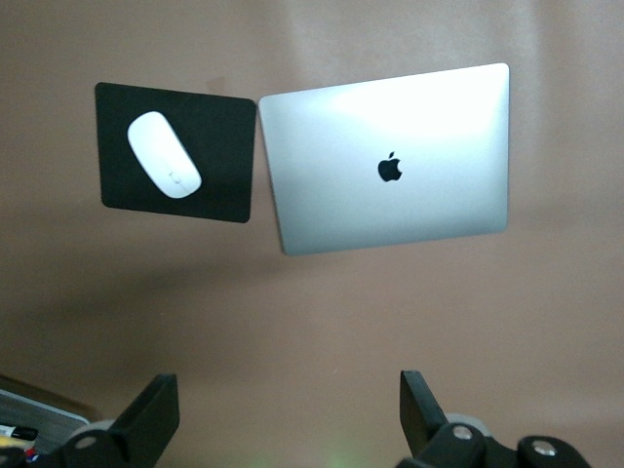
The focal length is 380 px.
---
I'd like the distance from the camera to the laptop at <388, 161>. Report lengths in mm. About 482 millimetres.
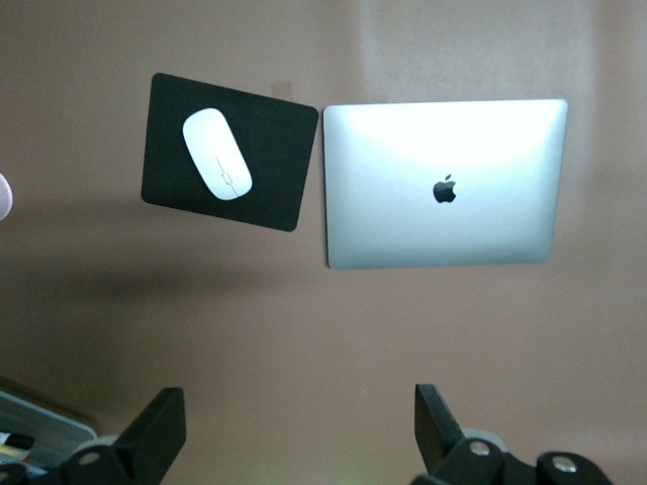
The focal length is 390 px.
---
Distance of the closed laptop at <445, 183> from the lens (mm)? That's 504 millimetres.
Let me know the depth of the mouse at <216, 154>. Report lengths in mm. Roughly 473 millimetres.
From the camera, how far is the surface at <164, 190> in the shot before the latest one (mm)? Approximately 492 millimetres.
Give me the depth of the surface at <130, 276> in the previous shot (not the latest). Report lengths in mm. 550 millimetres.
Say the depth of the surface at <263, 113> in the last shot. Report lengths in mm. I'd say 483 millimetres.
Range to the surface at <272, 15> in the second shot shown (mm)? Maybe 454 millimetres.
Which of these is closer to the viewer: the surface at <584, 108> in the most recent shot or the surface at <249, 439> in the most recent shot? The nearer one is the surface at <584, 108> in the most recent shot.
